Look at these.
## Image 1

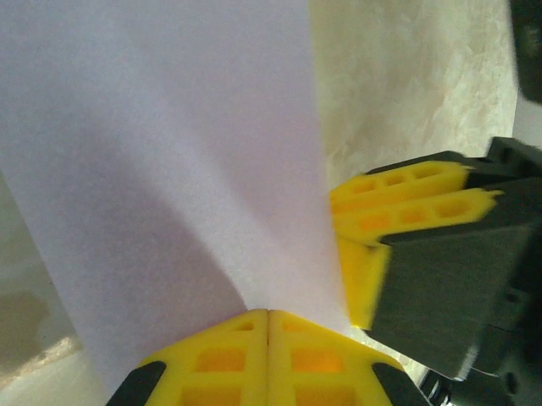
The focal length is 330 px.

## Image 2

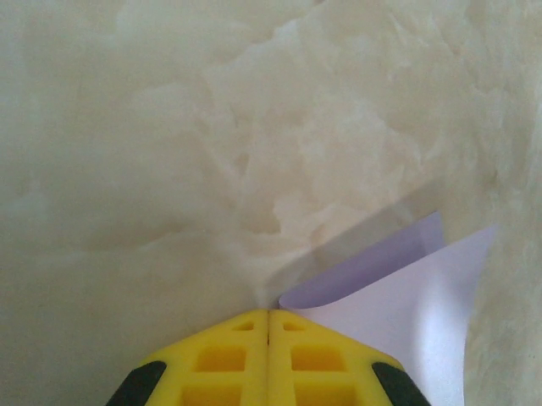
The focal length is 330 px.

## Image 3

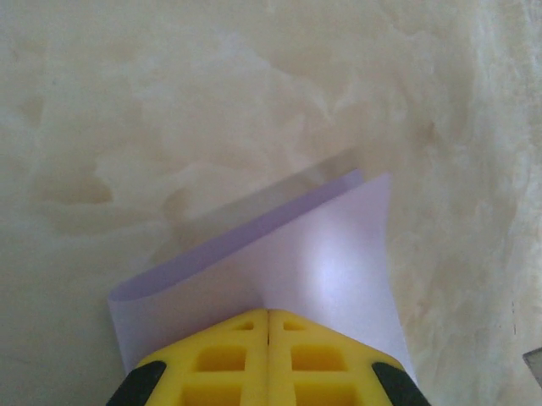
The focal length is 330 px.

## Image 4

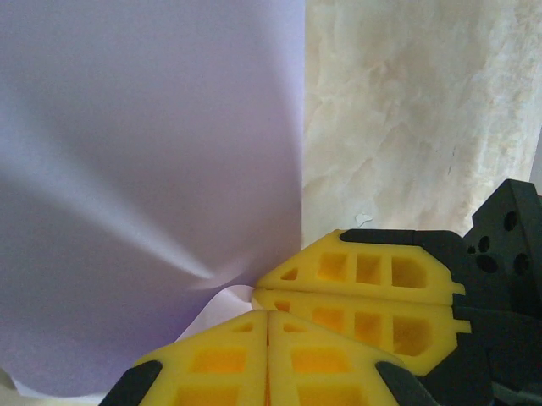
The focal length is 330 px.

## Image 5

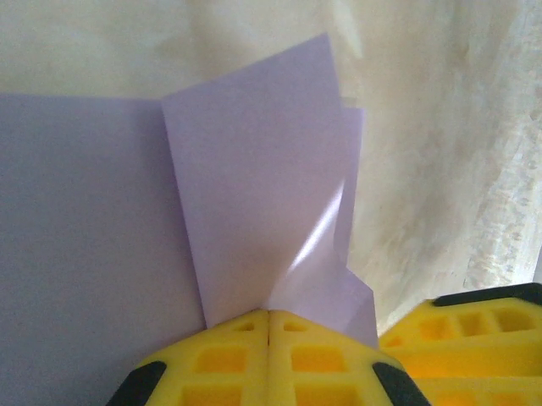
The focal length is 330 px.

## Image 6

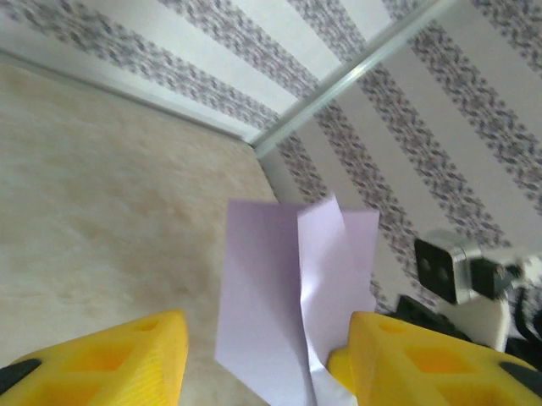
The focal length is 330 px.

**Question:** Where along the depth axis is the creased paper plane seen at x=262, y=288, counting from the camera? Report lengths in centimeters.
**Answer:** 19.8

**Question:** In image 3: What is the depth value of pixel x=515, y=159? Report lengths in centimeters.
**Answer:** 23.4

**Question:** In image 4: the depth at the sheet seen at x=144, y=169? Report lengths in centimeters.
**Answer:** 8.5

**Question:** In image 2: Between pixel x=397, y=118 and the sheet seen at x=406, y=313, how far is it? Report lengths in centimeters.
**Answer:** 7.8

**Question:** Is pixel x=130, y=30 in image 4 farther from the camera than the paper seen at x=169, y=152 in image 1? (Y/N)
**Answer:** N.

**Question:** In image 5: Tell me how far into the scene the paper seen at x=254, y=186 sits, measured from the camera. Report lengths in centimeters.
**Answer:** 8.1

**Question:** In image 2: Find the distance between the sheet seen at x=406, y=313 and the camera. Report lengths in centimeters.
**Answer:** 13.2

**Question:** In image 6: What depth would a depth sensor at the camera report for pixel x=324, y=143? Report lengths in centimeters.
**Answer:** 86.1

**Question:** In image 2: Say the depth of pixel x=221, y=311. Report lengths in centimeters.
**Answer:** 8.9

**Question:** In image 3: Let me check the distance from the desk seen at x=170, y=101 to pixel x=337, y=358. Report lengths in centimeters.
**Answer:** 7.2

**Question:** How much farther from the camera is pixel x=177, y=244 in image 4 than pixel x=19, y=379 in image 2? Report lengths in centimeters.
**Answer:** 3.3

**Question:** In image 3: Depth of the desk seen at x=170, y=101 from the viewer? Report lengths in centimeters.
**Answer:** 8.4

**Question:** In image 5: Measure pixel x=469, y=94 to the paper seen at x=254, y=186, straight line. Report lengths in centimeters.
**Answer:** 14.1

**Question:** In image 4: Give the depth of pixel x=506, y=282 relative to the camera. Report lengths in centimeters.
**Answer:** 10.1

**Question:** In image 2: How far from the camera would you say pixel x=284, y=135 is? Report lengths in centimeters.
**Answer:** 10.0

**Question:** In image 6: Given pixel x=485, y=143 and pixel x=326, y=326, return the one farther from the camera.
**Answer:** pixel x=485, y=143

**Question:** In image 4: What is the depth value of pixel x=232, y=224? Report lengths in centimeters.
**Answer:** 11.0

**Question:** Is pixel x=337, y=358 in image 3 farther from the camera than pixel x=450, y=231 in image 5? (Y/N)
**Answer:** N.

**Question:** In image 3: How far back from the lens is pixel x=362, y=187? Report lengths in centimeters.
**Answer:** 12.8

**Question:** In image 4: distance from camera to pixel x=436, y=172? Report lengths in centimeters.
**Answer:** 22.2

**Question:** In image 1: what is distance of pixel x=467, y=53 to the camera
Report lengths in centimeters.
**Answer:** 28.1

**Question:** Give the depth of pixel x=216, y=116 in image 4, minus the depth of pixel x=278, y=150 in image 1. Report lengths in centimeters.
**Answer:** -4.2

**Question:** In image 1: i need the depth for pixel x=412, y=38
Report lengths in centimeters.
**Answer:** 20.5

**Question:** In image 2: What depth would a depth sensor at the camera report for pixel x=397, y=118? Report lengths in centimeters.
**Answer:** 13.2

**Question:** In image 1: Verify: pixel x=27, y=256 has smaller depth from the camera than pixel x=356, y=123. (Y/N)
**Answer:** Y.

